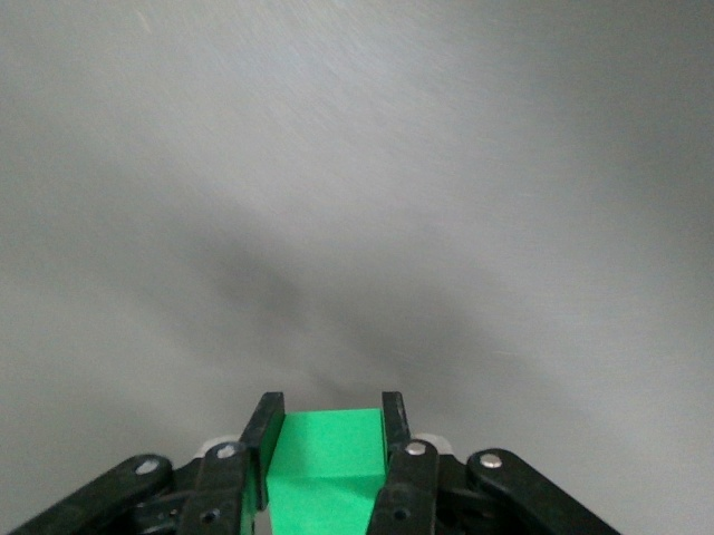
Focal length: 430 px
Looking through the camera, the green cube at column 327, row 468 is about 4.9 in away.
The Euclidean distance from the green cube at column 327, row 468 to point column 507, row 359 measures 5.0 in.
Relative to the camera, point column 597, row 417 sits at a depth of 8.9 in.
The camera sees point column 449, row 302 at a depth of 8.4 in.
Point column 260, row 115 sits 7.6 in from the camera.
